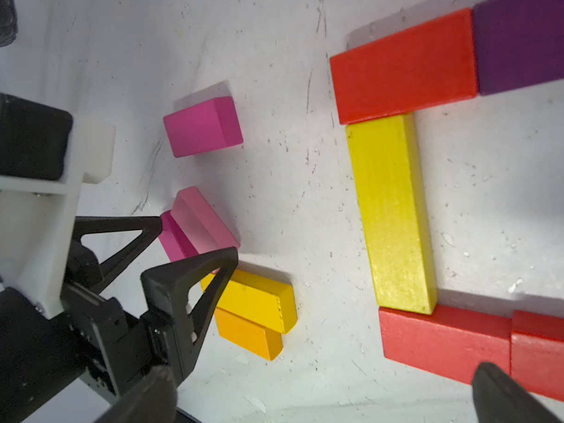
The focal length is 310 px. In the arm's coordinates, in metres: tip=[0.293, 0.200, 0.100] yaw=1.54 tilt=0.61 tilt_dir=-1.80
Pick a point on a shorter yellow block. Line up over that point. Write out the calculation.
Shorter yellow block: pixel (262, 296)
Going straight down, the gripper lands at: (408, 272)
Gap right in the picture: about -0.100 m
Gap up in the picture: about -0.053 m
Picture right, in the arm's axes = (cos(yaw), sin(yaw)) = (cos(1.54), sin(1.54)) = (0.031, 1.000)
Picture up, in the arm's axes = (-sin(yaw), cos(yaw)) = (-1.000, 0.031)
Move = gap right * picture right + gap up * picture up = -0.100 * (0.031, 1.000) + (-0.053) * (-1.000, 0.031) = (0.050, -0.102) m
Target = tip + move = (0.293, 0.200) + (0.050, -0.102) = (0.343, 0.098) m
Distance to move = sqrt(0.050^2 + (-0.102)^2) = 0.114 m
Lined up before moving (within 0.02 m)? 0.114 >= 0.02, so no
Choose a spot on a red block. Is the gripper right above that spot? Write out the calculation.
Red block: pixel (404, 68)
Going straight down, the gripper lands at: (408, 272)
Gap right in the picture: about -0.010 m
Gap up in the picture: about 0.085 m
Picture right, in the arm's axes = (cos(yaw), sin(yaw)) = (cos(1.54), sin(1.54)) = (0.031, 1.000)
Picture up, in the arm's axes = (-sin(yaw), cos(yaw)) = (-1.000, 0.031)
Move = gap right * picture right + gap up * picture up = -0.010 * (0.031, 1.000) + 0.085 * (-1.000, 0.031) = (-0.085, -0.007) m
Target = tip + move = (0.293, 0.200) + (-0.085, -0.007) = (0.208, 0.193) m
Distance to move = sqrt((-0.085)^2 + (-0.007)^2) = 0.085 m
Lined up (within 0.02 m)? 0.085 >= 0.02, so no
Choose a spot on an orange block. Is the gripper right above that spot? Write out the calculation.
Orange block: pixel (248, 335)
Going straight down, the gripper lands at: (408, 272)
Gap right in the picture: about -0.118 m
Gap up in the picture: about -0.094 m
Picture right, in the arm's axes = (cos(yaw), sin(yaw)) = (cos(1.54), sin(1.54)) = (0.031, 1.000)
Picture up, in the arm's axes = (-sin(yaw), cos(yaw)) = (-1.000, 0.031)
Move = gap right * picture right + gap up * picture up = -0.118 * (0.031, 1.000) + (-0.094) * (-1.000, 0.031) = (0.090, -0.121) m
Target = tip + move = (0.293, 0.200) + (0.090, -0.121) = (0.383, 0.079) m
Distance to move = sqrt(0.090^2 + (-0.121)^2) = 0.151 m
Lined up (within 0.02 m)? 0.151 >= 0.02, so no
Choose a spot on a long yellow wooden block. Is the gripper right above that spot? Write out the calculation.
Long yellow wooden block: pixel (392, 216)
Going straight down, the gripper lands at: (408, 272)
Gap right in the picture: about -0.010 m
Gap up in the picture: about 0.025 m
Picture right, in the arm's axes = (cos(yaw), sin(yaw)) = (cos(1.54), sin(1.54)) = (0.031, 1.000)
Picture up, in the arm's axes = (-sin(yaw), cos(yaw)) = (-1.000, 0.031)
Move = gap right * picture right + gap up * picture up = -0.010 * (0.031, 1.000) + 0.025 * (-1.000, 0.031) = (-0.025, -0.009) m
Target = tip + move = (0.293, 0.200) + (-0.025, -0.009) = (0.268, 0.191) m
Distance to move = sqrt((-0.025)^2 + (-0.009)^2) = 0.027 m
Lined up (within 0.02 m)? 0.027 >= 0.02, so no
